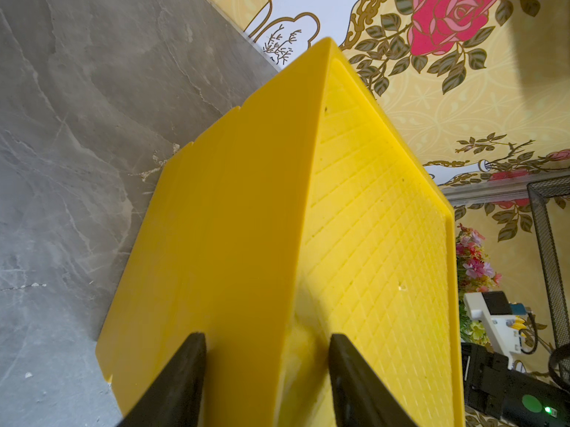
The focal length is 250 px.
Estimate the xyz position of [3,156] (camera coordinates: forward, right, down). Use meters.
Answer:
(0.175, -0.226, -0.043)

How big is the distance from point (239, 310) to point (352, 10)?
42.5cm

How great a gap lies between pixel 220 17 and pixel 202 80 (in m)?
0.110

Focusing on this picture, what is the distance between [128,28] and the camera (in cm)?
25.4

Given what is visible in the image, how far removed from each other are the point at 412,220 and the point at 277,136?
11.4 centimetres

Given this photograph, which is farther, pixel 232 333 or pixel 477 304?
pixel 477 304

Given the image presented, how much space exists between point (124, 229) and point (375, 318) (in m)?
0.233

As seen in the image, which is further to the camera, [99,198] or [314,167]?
[99,198]

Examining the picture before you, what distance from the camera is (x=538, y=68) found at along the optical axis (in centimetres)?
41.6

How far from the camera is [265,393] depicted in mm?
71

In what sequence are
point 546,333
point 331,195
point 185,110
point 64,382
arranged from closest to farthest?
1. point 331,195
2. point 64,382
3. point 185,110
4. point 546,333

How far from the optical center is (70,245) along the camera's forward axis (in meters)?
0.201

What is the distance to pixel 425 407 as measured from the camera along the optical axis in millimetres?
146

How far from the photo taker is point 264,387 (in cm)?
7.1

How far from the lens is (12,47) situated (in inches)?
7.26

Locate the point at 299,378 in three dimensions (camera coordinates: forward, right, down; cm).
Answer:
(7.8, 0.4, 4.8)

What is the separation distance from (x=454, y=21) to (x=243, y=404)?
0.490 metres

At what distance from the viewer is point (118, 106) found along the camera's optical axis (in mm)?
239

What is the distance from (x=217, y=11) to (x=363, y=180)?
36.2 centimetres

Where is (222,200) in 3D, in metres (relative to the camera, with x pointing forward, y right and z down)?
(0.130, -0.034, -0.006)

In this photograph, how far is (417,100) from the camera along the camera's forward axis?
19.50 inches

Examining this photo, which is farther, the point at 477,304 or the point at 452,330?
the point at 477,304

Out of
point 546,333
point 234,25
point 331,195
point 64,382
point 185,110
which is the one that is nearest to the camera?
point 331,195
